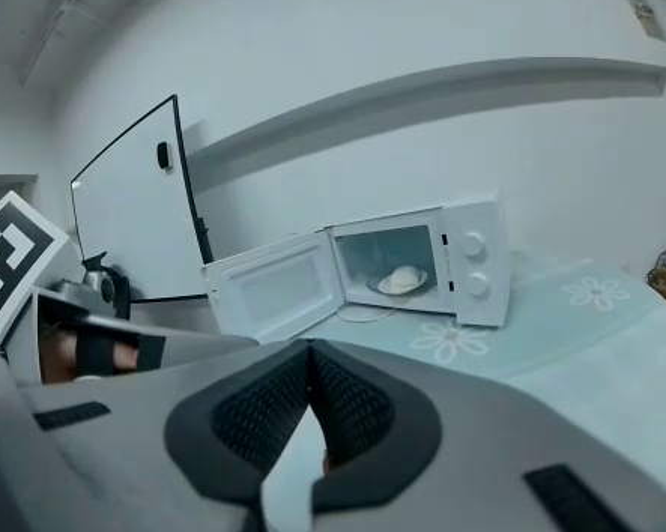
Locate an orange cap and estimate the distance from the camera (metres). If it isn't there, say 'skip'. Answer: skip
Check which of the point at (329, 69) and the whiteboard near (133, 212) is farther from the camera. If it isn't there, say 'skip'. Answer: the whiteboard near (133, 212)
